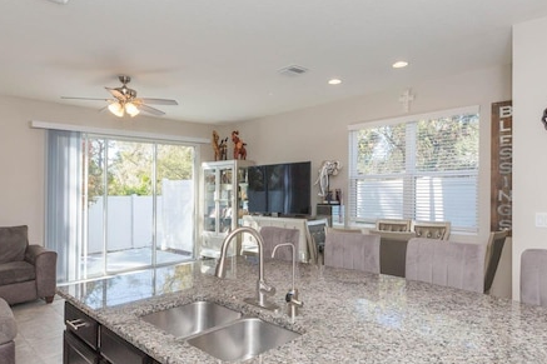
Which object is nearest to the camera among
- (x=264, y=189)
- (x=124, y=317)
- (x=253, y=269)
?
(x=124, y=317)

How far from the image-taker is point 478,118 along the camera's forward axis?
4.10 metres

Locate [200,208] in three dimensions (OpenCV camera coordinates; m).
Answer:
(-1.38, 0.51, 7.22)

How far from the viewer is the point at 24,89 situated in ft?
16.1

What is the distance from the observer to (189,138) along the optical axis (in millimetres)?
7016

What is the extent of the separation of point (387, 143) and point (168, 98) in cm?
303

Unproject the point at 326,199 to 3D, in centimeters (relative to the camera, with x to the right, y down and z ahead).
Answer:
(77, 26, 545)

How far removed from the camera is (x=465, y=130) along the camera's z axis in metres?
4.21

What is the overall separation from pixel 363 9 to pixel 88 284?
253 centimetres

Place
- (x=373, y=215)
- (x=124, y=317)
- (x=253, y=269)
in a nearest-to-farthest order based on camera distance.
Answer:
(x=124, y=317) < (x=253, y=269) < (x=373, y=215)

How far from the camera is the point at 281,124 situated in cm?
635

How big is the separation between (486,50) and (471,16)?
84 cm

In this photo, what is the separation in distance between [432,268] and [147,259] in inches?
217

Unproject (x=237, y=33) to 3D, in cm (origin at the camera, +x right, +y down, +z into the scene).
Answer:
(-29, -122, 318)

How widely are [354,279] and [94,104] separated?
16.5ft

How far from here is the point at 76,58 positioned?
12.4 feet

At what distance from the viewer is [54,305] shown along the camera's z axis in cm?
456

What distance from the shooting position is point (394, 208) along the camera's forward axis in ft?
15.7

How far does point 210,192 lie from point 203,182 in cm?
25

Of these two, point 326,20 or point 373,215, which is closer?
point 326,20

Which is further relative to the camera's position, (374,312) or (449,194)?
(449,194)

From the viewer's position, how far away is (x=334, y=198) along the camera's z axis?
536 centimetres

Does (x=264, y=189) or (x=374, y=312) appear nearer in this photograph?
(x=374, y=312)
